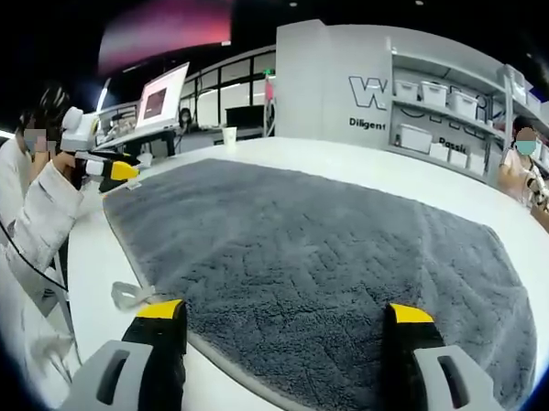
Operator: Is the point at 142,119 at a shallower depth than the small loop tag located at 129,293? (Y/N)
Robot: N
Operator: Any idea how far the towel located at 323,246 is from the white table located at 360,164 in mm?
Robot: 428mm
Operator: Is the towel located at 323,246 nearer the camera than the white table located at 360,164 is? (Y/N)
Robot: Y
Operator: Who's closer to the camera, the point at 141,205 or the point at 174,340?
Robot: The point at 174,340
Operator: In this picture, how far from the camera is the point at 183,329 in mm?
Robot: 84mm
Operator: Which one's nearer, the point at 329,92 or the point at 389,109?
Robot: The point at 389,109
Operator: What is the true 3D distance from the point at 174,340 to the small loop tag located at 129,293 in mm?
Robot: 88mm
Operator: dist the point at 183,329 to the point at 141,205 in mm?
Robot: 250mm
